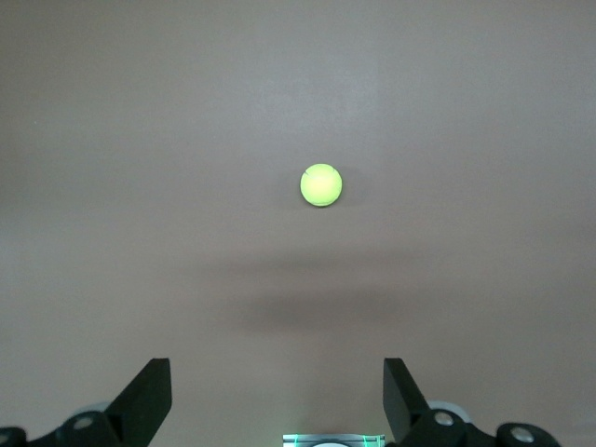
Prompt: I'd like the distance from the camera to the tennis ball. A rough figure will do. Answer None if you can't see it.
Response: 0.56m

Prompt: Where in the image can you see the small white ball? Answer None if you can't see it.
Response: None

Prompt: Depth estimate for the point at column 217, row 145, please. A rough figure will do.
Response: 0.59m

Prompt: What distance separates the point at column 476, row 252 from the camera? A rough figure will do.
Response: 0.60m

